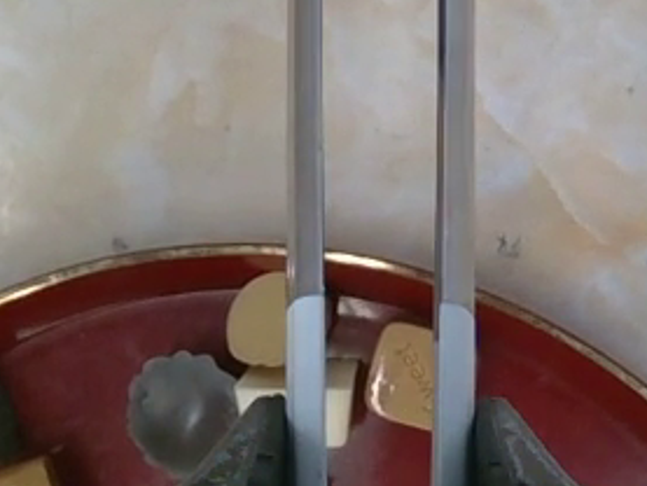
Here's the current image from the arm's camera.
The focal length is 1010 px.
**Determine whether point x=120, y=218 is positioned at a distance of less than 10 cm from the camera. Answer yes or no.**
no

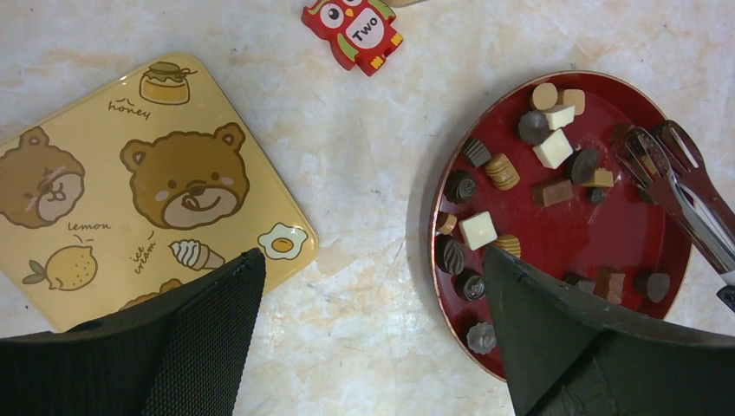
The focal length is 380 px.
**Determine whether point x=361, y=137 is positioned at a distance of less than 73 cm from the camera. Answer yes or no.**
yes

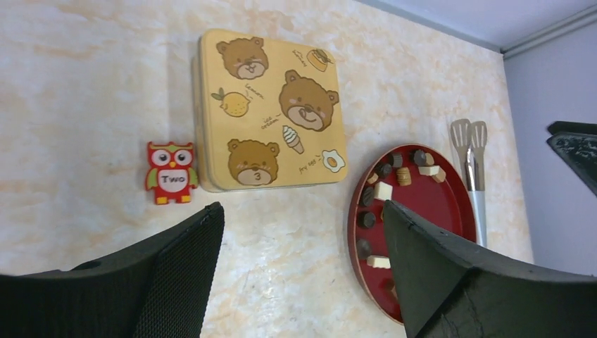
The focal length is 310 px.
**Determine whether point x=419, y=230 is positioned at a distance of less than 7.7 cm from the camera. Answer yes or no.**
no

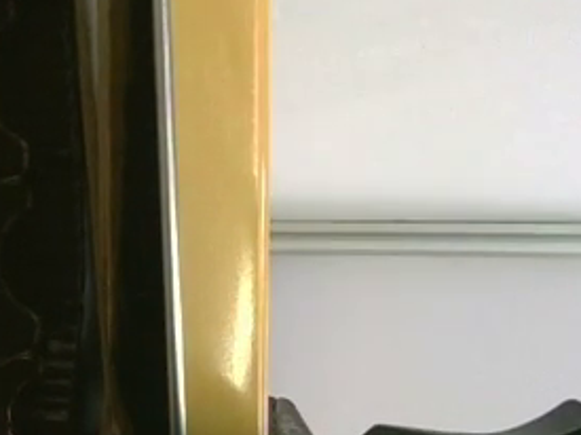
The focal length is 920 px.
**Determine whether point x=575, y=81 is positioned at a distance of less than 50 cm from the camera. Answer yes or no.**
no

